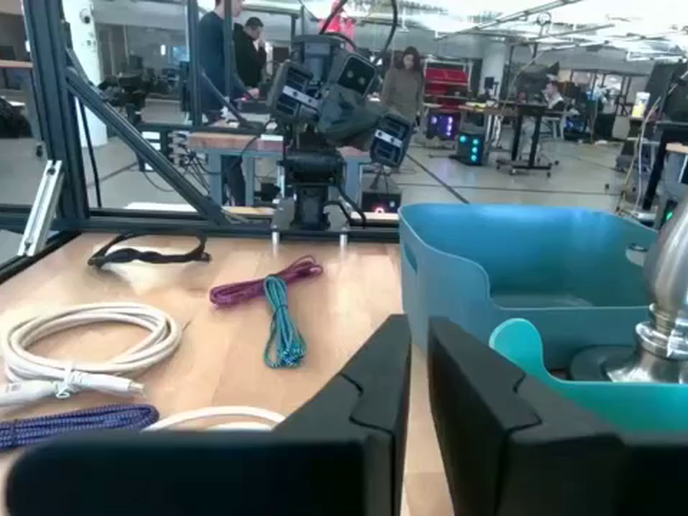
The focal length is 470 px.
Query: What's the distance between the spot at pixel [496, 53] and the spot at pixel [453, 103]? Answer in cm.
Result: Straight line: 63.8 centimeters.
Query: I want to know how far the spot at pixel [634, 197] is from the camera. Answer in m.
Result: 4.385 meters, roughly.
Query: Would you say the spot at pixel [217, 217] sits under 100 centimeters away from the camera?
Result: yes
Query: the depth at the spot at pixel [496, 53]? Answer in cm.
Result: It's 460.9 centimeters away.
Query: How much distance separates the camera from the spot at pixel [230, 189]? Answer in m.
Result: The depth is 2.052 meters.
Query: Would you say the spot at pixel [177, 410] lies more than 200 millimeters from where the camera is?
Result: yes
